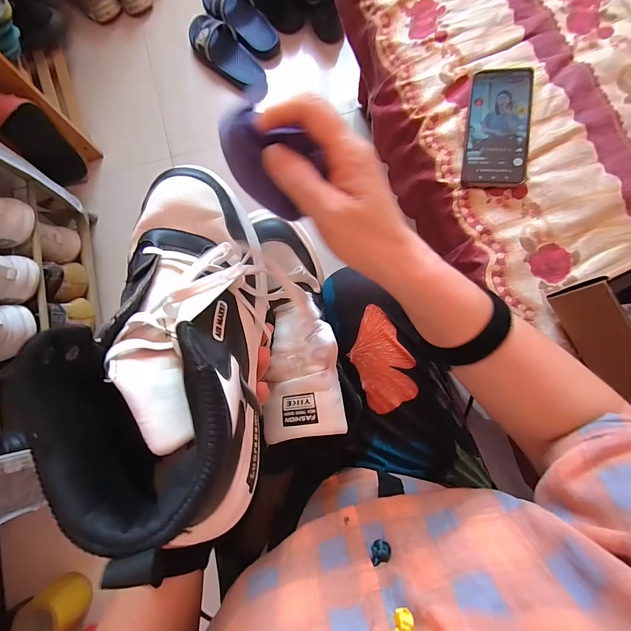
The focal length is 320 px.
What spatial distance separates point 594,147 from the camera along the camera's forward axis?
0.419m

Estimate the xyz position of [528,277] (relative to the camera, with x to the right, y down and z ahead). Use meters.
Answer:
(0.276, -0.050, 0.415)

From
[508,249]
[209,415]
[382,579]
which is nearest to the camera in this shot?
[209,415]

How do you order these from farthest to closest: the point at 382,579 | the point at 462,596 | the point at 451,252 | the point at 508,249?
the point at 451,252 → the point at 508,249 → the point at 382,579 → the point at 462,596

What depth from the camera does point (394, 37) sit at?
48.4 centimetres

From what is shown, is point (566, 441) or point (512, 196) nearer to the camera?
point (566, 441)

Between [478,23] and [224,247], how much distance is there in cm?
53.1

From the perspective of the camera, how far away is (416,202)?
502 millimetres

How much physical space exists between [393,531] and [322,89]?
1.377 m

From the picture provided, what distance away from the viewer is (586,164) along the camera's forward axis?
41.7 centimetres

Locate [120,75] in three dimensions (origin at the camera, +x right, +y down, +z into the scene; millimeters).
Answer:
(-621, -763, 1021)

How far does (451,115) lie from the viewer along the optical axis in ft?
1.487

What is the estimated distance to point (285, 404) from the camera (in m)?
0.325

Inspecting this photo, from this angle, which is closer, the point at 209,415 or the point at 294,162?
the point at 209,415

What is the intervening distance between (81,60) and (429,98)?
1158mm

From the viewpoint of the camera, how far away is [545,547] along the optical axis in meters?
0.196

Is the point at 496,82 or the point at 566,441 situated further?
the point at 496,82

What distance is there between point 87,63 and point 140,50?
0.557 ft

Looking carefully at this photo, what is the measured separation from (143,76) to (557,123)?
1185 mm

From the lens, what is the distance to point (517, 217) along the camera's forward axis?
42.1 cm

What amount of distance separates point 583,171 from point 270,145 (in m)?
0.432

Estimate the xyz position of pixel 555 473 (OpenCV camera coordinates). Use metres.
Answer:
(0.166, 0.109, 0.222)

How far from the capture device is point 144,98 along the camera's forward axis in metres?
1.022
